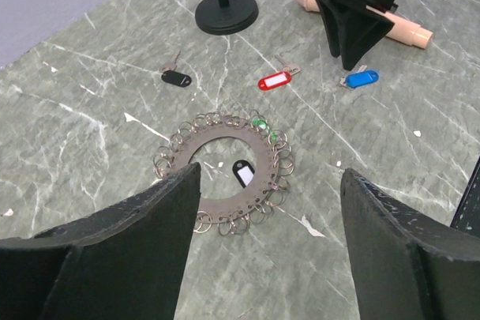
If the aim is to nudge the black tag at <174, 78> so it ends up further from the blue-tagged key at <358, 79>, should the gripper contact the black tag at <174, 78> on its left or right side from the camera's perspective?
Right
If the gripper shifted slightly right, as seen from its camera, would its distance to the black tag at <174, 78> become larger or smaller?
Larger
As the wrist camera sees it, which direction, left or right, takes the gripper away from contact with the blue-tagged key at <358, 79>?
Left
